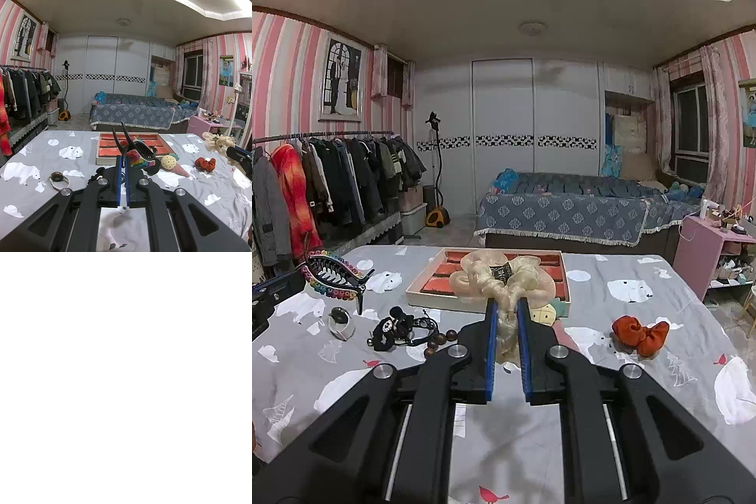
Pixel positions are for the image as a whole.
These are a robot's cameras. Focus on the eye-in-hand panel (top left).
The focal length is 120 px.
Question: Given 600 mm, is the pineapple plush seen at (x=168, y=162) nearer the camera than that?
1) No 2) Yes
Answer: 2) Yes

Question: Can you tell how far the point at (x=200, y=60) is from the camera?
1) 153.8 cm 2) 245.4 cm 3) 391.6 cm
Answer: 2) 245.4 cm

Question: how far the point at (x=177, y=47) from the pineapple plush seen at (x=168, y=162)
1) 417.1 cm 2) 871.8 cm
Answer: 1) 417.1 cm

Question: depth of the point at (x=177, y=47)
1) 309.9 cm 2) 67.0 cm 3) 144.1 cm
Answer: 1) 309.9 cm

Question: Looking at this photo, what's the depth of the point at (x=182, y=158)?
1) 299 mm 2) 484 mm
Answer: 2) 484 mm

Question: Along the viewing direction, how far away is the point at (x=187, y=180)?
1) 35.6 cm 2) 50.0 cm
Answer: 1) 35.6 cm

